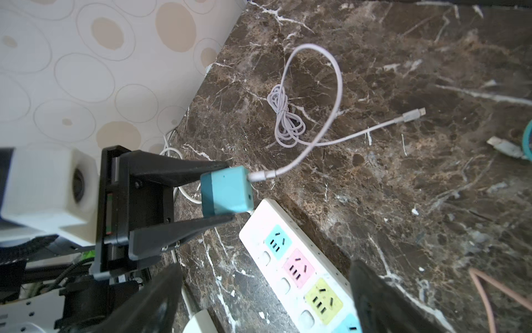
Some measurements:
Input: Looking from the camera, where would a wedge on the teal plug stop it from drifting sideways into the white power strip, left or right?
Output: right
Input: To check whether a tray fits between them, you run a ruler from the teal plug toward the white power strip. Which way in the picture does it point, right or left?
Output: right
Input: If the screen darkens row by row starting at the top, which of the white power strip or the teal plug goes dark first?
Output: the teal plug
